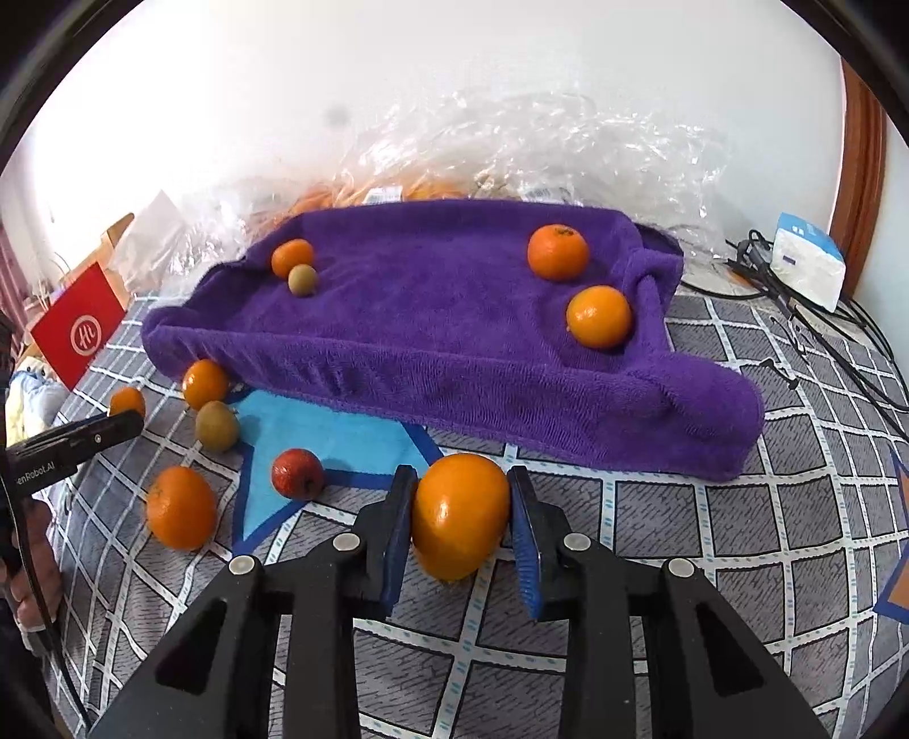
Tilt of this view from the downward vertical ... 47 degrees
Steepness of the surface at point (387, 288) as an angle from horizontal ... 1 degree
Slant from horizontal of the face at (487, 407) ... 80 degrees
